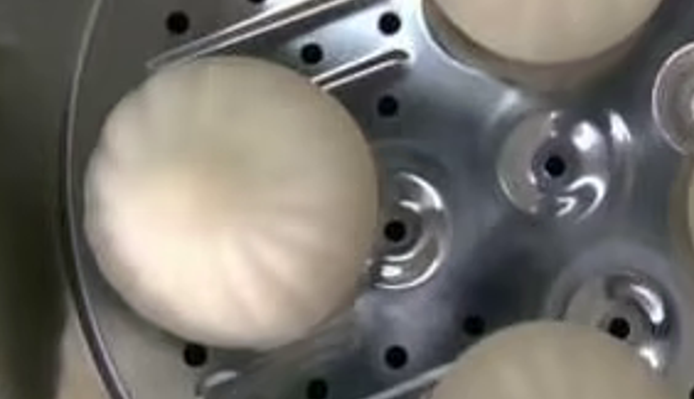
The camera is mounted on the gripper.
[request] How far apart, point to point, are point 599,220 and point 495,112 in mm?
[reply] 44 mm
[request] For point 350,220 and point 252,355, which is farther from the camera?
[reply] point 252,355
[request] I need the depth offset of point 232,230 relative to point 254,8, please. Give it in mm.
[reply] -59 mm
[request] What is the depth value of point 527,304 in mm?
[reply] 230 mm
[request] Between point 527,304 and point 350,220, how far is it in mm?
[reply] 60 mm
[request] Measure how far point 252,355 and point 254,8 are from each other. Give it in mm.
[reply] 103 mm
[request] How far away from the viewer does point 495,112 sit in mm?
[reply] 239 mm
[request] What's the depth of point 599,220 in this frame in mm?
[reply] 230 mm
